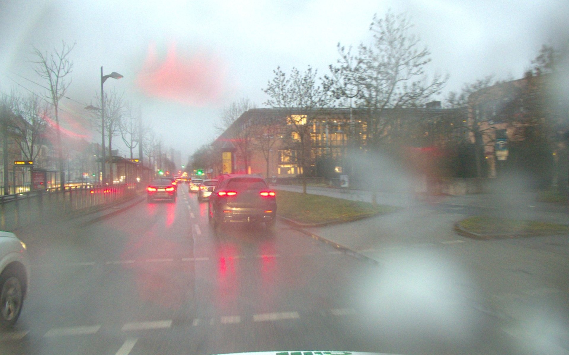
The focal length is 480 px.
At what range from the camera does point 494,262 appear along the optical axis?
8428 millimetres

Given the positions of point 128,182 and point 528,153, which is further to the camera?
point 128,182

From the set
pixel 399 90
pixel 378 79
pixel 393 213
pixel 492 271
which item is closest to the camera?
pixel 492 271

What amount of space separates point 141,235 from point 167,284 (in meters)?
6.60

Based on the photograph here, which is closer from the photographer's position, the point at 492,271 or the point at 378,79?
the point at 492,271

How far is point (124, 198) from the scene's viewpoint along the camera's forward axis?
28941mm

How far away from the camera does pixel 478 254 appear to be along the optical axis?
9048 millimetres

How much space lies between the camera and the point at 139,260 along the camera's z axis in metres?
9.21

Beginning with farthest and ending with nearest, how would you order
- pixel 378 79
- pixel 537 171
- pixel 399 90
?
pixel 537 171 → pixel 399 90 → pixel 378 79

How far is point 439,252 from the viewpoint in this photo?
9460mm

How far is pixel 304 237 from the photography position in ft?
43.5

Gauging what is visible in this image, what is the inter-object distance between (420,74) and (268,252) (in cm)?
1110

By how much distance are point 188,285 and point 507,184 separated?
1186 inches

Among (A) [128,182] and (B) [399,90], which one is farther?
(A) [128,182]

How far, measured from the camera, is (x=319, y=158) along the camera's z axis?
209 ft

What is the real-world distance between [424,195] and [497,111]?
600cm

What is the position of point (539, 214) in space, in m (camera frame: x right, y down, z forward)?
(8.01, 1.22, 15.31)

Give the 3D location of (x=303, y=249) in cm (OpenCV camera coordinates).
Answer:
(42, 201, 1344)

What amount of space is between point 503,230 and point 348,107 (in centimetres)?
1068

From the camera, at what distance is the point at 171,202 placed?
103 ft

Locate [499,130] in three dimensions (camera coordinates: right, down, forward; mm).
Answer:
(12391, -2489, 28195)

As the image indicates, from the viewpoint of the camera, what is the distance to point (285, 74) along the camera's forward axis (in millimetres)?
30788

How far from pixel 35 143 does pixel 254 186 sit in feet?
149
